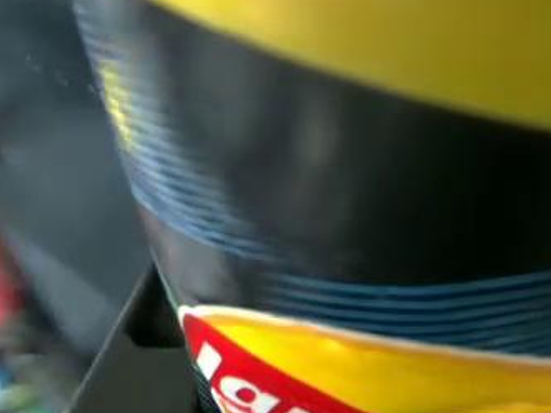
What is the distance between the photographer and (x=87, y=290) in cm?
43.7

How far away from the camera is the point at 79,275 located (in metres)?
0.449

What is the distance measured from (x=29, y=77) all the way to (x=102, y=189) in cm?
22.2

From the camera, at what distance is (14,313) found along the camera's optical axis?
24.1 cm

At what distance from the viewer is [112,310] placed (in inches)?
16.64

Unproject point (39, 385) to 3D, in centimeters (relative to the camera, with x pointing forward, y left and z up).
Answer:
(27.7, 11.9, -9.0)

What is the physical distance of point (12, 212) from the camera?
507 millimetres

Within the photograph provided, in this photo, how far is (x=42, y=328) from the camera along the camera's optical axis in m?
0.262

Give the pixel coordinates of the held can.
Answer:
(426,248)

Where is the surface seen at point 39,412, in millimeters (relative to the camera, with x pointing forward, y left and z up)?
(290, 124, -108)

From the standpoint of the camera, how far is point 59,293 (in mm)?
436

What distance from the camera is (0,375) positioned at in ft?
0.834
